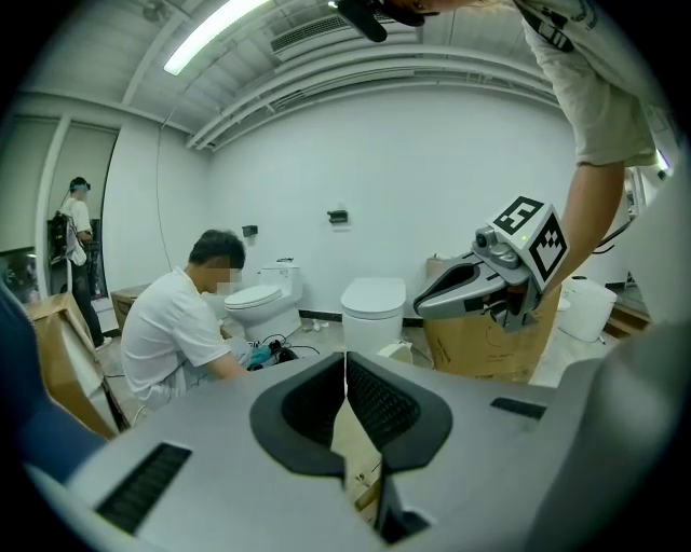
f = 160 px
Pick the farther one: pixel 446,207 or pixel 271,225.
Pixel 271,225.
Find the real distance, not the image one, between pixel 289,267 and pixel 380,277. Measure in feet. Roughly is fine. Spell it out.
Three feet.
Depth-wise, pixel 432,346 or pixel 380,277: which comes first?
Pixel 432,346.
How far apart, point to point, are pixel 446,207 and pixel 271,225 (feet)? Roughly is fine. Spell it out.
Six feet.
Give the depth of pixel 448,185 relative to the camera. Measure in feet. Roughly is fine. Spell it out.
Four feet.
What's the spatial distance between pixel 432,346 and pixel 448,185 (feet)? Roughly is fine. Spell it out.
Five feet.
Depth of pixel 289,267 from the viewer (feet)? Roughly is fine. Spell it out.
Five feet.
